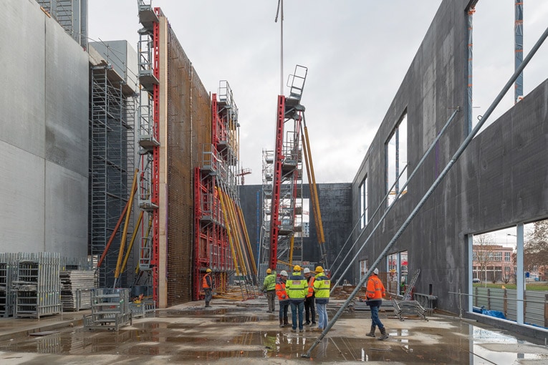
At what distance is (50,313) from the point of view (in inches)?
717

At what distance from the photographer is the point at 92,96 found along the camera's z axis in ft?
94.3

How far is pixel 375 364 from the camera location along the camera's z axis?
951 cm

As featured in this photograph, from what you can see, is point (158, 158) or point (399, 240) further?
point (399, 240)

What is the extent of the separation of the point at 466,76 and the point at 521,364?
1050cm

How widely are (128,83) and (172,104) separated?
10529 mm

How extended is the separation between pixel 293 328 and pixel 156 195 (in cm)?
1032

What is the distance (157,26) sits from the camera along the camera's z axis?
22641 millimetres

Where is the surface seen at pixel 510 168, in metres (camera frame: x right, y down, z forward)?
(6.36, -0.38, 13.75)

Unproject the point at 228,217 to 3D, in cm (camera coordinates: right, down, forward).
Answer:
(-298, 231, 3325)

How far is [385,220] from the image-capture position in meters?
32.3

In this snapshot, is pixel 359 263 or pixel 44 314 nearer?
pixel 44 314

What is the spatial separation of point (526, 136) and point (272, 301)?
36.3 feet

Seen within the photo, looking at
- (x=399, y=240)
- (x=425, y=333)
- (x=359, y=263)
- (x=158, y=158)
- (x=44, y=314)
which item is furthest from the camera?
(x=359, y=263)

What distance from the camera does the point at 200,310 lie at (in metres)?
20.6

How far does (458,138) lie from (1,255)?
17002mm

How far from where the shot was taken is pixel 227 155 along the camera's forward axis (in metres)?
36.8

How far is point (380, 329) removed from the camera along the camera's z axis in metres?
12.3

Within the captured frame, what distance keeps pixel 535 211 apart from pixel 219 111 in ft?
86.3

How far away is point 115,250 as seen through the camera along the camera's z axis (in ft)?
104

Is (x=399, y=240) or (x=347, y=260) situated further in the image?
(x=347, y=260)

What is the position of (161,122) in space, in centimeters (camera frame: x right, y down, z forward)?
(-490, -261, 2227)

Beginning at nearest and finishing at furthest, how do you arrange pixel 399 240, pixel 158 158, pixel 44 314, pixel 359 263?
pixel 44 314 → pixel 158 158 → pixel 399 240 → pixel 359 263
